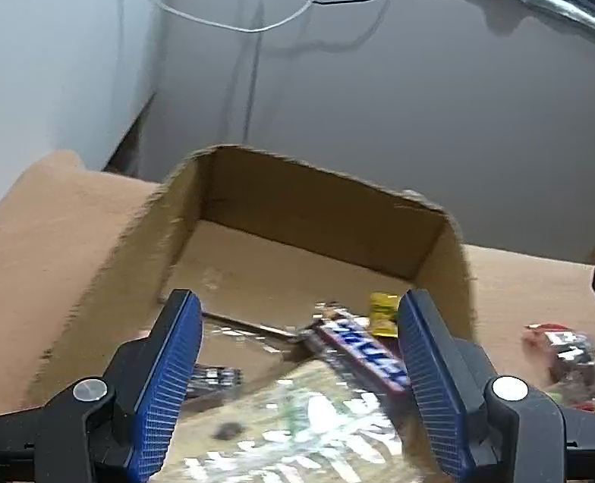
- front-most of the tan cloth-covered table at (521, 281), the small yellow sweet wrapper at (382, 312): the small yellow sweet wrapper
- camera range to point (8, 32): 23.2 cm
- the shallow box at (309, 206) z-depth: 29.7 cm
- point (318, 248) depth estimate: 31.3 cm
